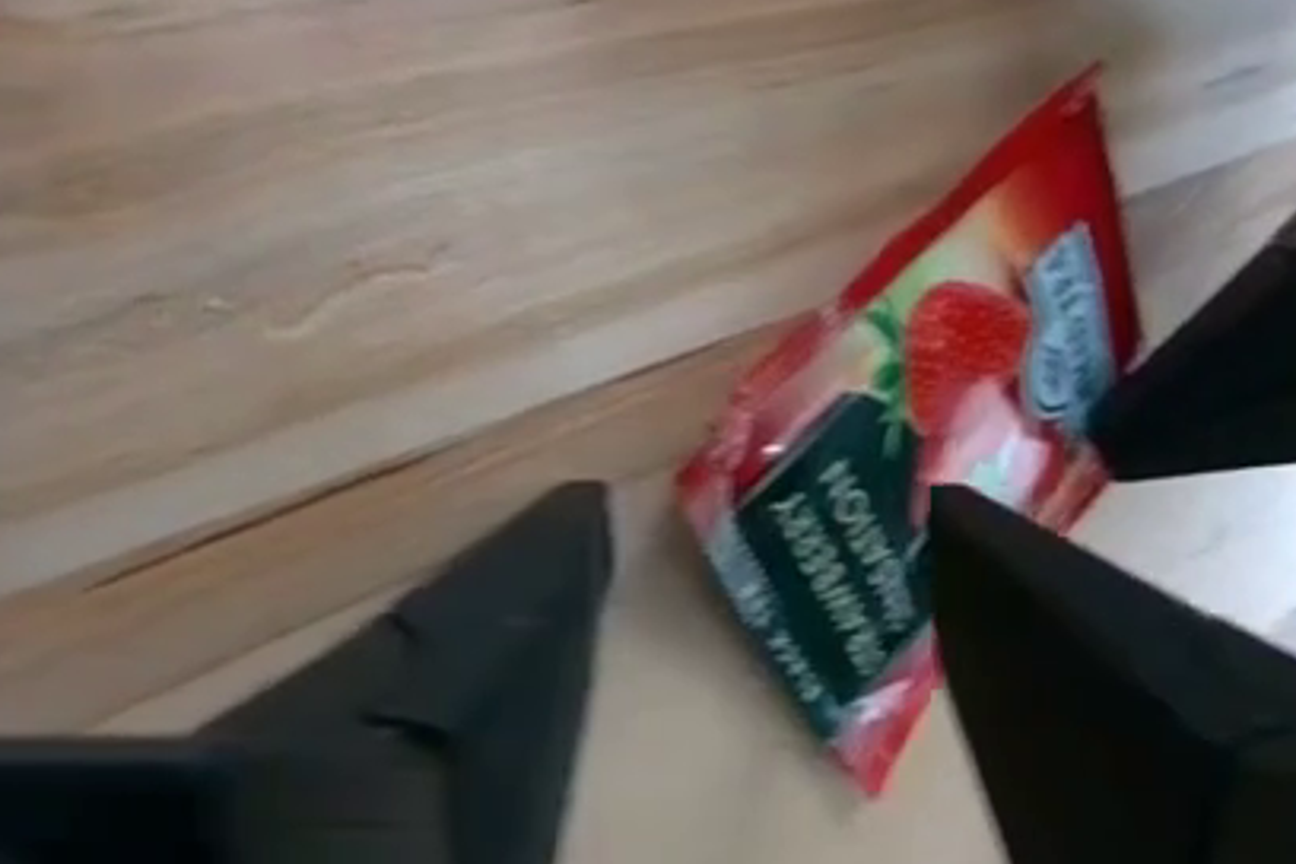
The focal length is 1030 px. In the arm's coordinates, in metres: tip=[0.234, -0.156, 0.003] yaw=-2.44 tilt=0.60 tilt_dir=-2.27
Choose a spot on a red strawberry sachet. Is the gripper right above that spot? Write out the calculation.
Red strawberry sachet: at (925, 389)
Spot straight below the gripper: (761, 525)
Gap right in the image ~ 0.023 m
Gap up in the image ~ 0.012 m
Image right, in the arm's axes = (cos(yaw), sin(yaw)) = (cos(-2.44), sin(-2.44)) = (-0.764, -0.645)
Image up, in the arm's axes = (-sin(yaw), cos(yaw)) = (0.645, -0.764)
Move = gap right * image right + gap up * image up = 0.023 * (-0.764, -0.645) + 0.012 * (0.645, -0.764) = (-0.010, -0.024) m
New position = tip + move = (0.234, -0.156) + (-0.010, -0.024) = (0.224, -0.180) m
Length of the move = sqrt((-0.010)**2 + (-0.024)**2) = 0.026 m
Lined up (within 0.02 m)? 0.026 >= 0.02, so no
